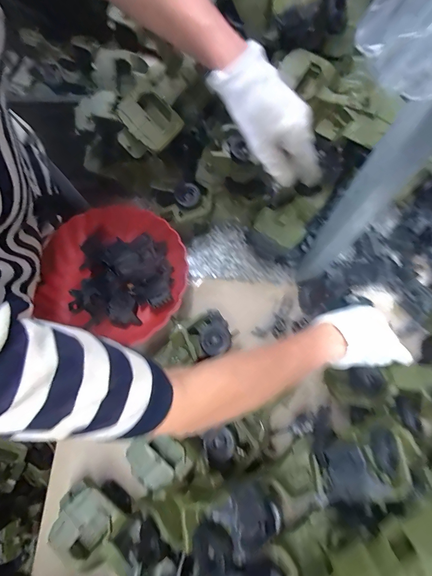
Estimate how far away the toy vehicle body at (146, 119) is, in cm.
46.4
